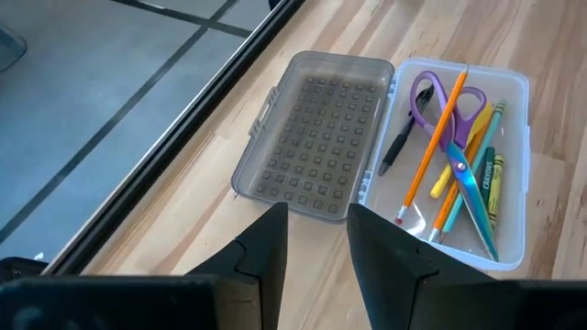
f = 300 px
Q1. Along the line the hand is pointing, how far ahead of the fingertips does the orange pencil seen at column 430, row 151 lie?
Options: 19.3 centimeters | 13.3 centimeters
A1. 19.3 centimeters

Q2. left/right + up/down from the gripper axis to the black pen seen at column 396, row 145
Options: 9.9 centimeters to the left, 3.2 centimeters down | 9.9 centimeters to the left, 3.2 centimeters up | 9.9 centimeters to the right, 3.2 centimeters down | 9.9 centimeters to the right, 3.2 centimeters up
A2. 9.9 centimeters to the right, 3.2 centimeters down

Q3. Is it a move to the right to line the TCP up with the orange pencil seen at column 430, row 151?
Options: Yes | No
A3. Yes

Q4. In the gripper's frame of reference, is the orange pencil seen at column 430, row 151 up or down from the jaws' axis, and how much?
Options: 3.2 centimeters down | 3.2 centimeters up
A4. 3.2 centimeters down

